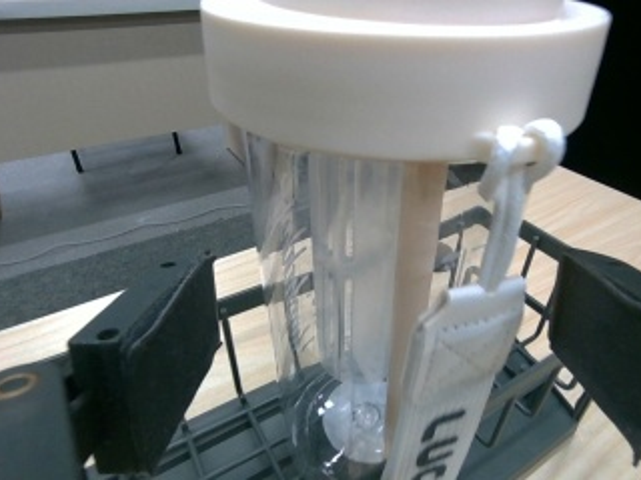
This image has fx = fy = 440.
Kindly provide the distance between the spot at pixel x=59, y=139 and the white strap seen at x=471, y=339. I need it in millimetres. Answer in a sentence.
The actual distance between the spot at pixel x=59, y=139 and the white strap seen at x=471, y=339 is close to 1547 millimetres.

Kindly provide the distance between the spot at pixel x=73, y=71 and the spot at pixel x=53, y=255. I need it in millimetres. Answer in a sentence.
The actual distance between the spot at pixel x=73, y=71 and the spot at pixel x=53, y=255 is close to 585 millimetres.

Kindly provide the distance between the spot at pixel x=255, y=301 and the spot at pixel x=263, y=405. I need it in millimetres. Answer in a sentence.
The actual distance between the spot at pixel x=255, y=301 and the spot at pixel x=263, y=405 is close to 62 millimetres.

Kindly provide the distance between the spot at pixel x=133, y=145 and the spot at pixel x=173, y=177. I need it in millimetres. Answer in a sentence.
The actual distance between the spot at pixel x=133, y=145 and the spot at pixel x=173, y=177 is close to 441 millimetres.

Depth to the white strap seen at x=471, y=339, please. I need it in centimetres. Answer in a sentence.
In camera coordinates, the white strap seen at x=471, y=339 has a depth of 8.9 centimetres.

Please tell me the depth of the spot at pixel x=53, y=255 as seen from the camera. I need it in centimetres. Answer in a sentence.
The distance from the camera to the spot at pixel x=53, y=255 is 146.7 centimetres.

